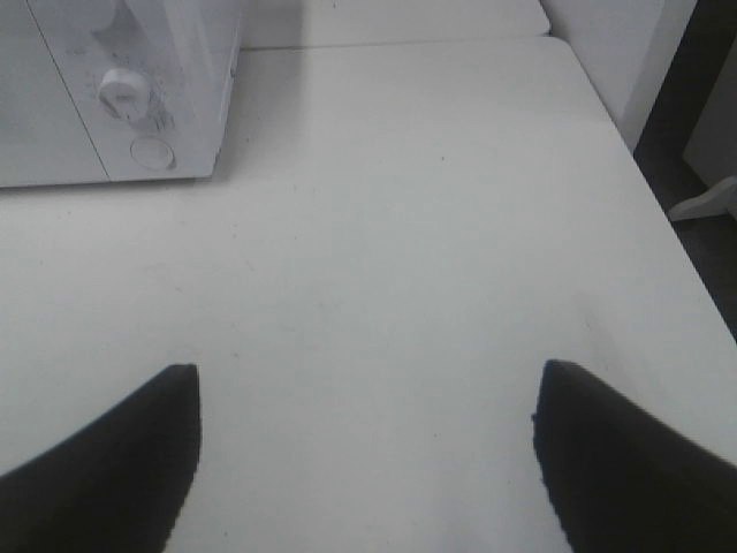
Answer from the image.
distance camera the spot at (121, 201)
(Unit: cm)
53.1 centimetres

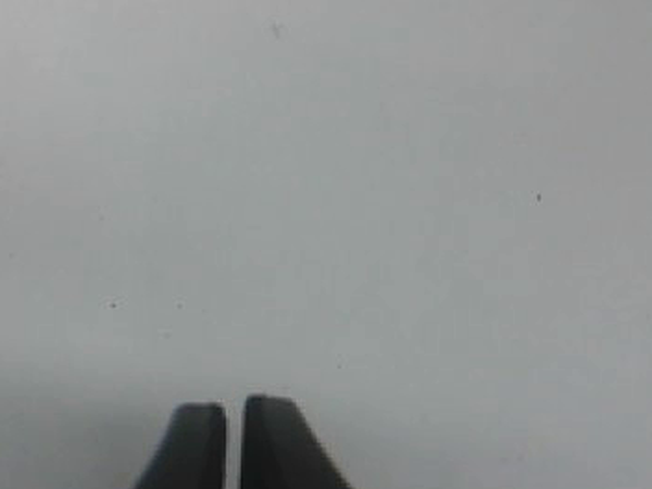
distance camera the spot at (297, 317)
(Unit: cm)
24.6 centimetres

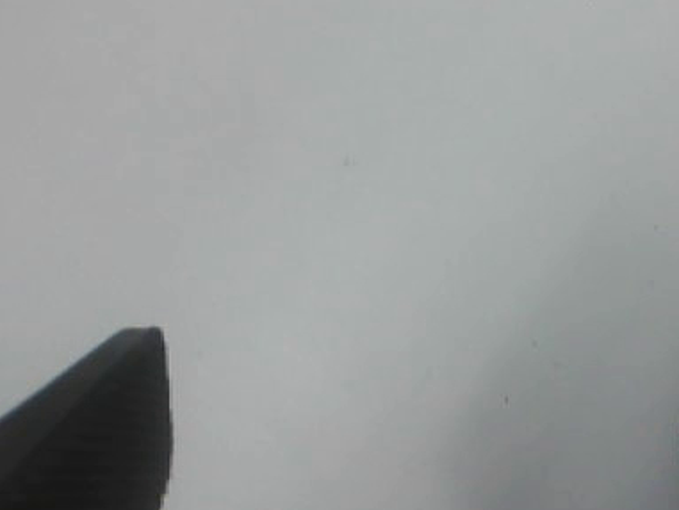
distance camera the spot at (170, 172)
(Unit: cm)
28.2 centimetres

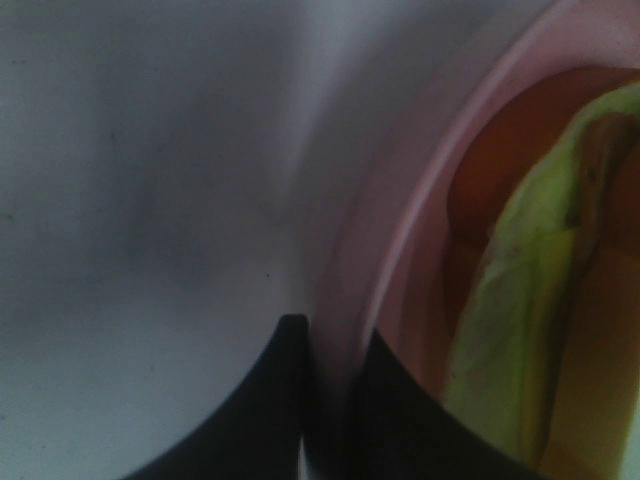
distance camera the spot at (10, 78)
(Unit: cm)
11.6 centimetres

